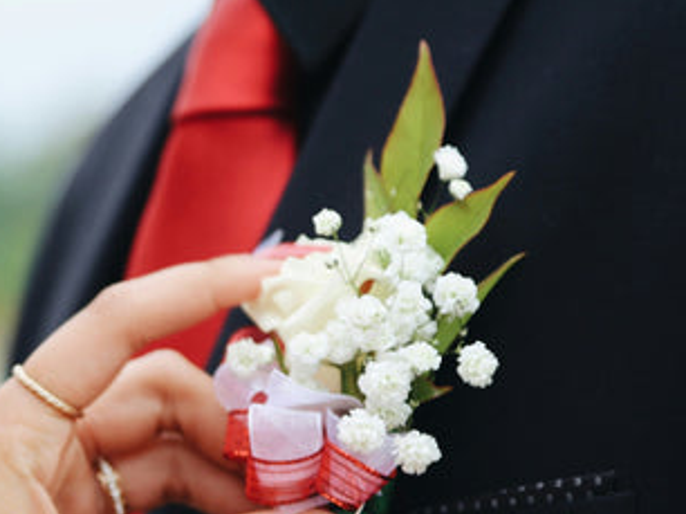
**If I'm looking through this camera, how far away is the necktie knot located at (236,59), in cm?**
~56.9 cm

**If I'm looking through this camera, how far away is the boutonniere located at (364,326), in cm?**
~41.2 cm

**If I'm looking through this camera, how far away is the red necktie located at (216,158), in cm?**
~57.6 cm

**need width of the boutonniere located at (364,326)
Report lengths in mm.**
~62 mm

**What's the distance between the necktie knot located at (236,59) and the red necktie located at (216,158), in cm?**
~3.3 cm

